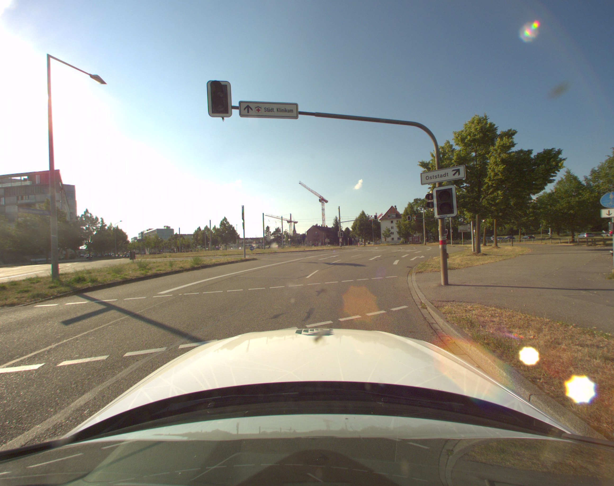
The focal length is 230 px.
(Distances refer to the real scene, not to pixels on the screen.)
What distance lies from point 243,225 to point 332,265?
10.9m

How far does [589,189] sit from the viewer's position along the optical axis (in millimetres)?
20610

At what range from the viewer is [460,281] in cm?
787

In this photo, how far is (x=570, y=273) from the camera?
795 centimetres

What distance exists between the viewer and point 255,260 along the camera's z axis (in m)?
20.1

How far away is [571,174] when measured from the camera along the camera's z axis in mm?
28326

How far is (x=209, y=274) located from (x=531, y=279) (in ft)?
43.4

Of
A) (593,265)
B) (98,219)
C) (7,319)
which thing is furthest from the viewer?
(98,219)

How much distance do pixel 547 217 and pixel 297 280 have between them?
36.2 m

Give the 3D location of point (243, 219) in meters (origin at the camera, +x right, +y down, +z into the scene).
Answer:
(-6.44, -2.11, 21.85)

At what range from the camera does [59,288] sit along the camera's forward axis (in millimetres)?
8234

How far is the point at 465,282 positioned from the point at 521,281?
1.54m

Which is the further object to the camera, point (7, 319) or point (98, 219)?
point (98, 219)

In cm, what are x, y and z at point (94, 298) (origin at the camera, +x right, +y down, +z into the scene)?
(-653, 169, 692)

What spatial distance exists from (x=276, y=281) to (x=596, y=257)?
15863mm

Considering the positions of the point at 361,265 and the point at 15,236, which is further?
the point at 15,236

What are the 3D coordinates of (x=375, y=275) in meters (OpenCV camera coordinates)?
(2.83, 1.48, 10.14)

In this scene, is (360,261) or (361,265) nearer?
(361,265)

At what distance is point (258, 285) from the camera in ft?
27.6

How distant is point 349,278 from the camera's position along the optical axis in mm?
9478

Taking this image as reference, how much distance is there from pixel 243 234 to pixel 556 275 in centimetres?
2009

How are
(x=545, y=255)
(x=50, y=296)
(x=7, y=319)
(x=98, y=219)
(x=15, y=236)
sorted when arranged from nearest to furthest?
1. (x=7, y=319)
2. (x=50, y=296)
3. (x=545, y=255)
4. (x=15, y=236)
5. (x=98, y=219)

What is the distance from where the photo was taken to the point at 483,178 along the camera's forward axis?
48.2 ft
